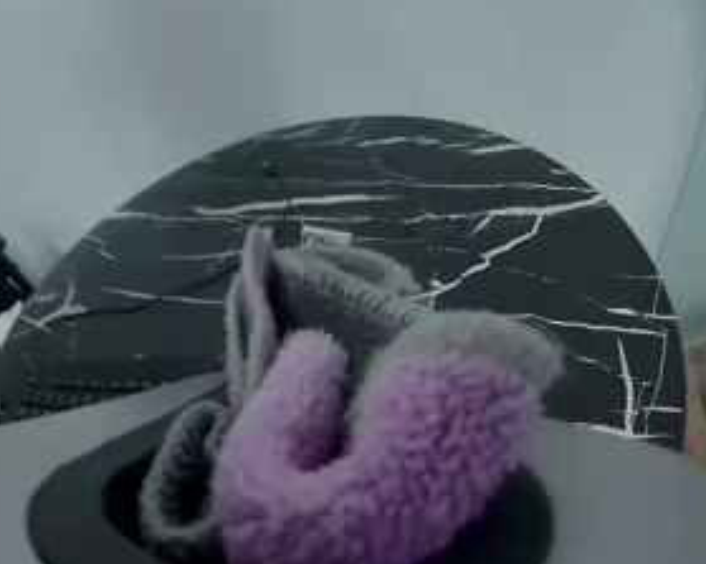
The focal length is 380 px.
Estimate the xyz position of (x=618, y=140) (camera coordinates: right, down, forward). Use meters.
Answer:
(0.500, -0.233, 0.621)

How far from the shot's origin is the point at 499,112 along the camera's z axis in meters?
0.616

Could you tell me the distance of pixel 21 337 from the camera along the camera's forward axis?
1.400ft

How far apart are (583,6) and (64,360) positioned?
88.4 cm

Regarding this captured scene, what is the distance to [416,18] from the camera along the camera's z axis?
20.15 inches

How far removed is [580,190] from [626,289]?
0.474ft

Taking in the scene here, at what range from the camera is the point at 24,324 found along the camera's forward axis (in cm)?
44.2

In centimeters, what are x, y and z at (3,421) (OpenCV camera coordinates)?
(-38.9, 18.7, 34.0)

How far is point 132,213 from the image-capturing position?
583 millimetres

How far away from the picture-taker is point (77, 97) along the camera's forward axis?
2.118 feet

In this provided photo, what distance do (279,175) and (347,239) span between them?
0.199m

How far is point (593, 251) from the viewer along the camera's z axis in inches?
14.41

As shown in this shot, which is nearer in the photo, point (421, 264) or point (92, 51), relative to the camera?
point (421, 264)

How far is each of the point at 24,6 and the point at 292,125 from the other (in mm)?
647

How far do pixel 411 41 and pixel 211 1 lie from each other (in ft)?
1.146

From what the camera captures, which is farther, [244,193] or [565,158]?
[565,158]

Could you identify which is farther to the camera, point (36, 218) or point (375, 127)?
point (36, 218)

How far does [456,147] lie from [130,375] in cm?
49.8

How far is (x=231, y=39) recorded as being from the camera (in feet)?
1.802

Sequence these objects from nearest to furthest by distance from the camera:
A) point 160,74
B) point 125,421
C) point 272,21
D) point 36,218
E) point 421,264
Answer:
point 125,421, point 421,264, point 272,21, point 160,74, point 36,218

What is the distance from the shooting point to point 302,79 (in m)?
0.604

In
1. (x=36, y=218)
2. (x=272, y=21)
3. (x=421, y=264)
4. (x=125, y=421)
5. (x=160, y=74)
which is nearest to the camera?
(x=125, y=421)

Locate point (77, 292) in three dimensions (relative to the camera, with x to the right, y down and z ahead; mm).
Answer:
(-391, 32, 473)
